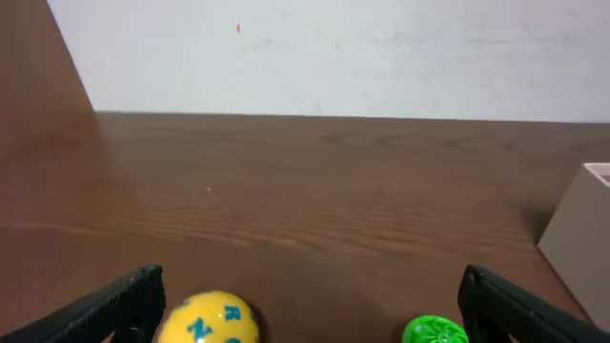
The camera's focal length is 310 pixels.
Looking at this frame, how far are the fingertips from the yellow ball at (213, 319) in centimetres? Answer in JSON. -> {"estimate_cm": 12.9}
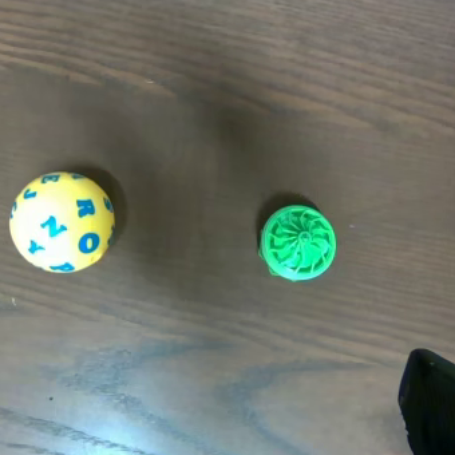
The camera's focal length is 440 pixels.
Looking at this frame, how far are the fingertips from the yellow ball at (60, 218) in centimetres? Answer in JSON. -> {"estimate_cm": 18.0}
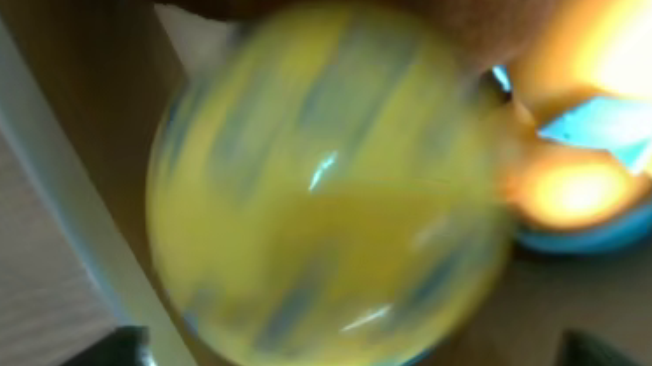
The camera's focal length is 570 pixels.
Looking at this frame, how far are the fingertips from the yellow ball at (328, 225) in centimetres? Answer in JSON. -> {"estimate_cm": 2.4}
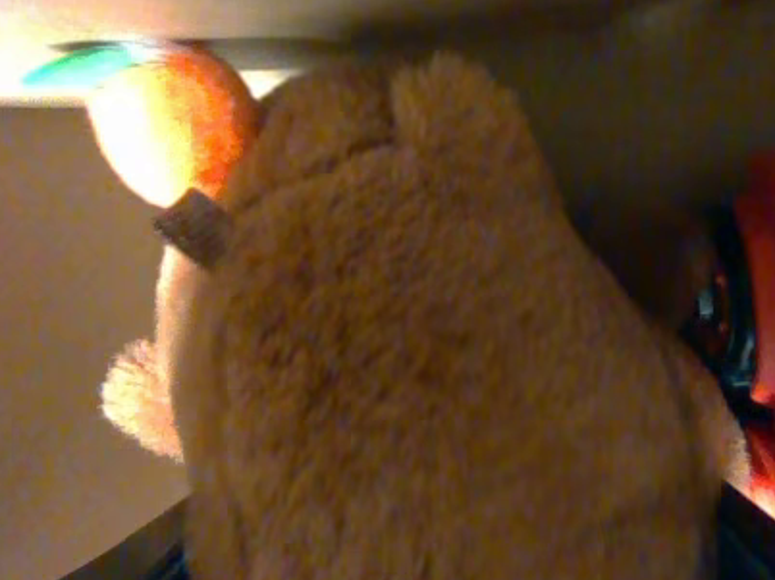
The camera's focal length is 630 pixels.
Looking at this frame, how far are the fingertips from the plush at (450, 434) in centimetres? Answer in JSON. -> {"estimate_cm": 3.2}
